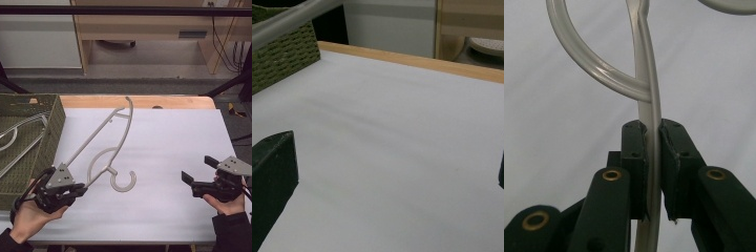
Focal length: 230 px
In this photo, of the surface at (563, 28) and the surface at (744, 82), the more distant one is the surface at (744, 82).
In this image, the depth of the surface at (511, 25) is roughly 12.6 in.
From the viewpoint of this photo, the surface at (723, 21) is 11.9 in away.
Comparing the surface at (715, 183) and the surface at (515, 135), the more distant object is the surface at (515, 135).
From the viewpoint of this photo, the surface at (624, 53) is 11.3 in away.
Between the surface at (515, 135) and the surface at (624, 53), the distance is 6.3 in.
